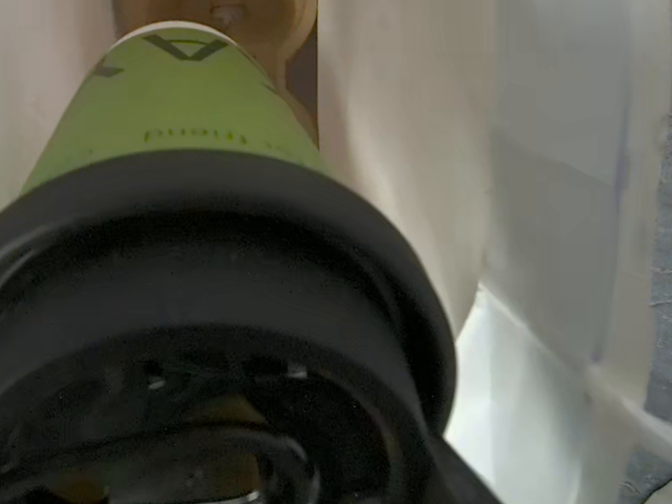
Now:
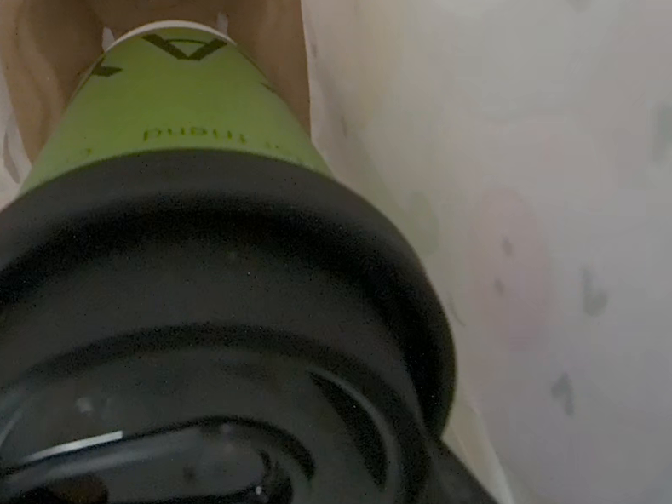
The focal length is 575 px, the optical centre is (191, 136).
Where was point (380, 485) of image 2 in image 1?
on the gripper
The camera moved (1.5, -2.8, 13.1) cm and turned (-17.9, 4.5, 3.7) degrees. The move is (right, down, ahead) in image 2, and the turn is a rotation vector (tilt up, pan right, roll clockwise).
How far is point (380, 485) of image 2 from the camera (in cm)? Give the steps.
Same point in image 1: it moves with the camera, so can't triangulate
Depth: about 8.1 cm
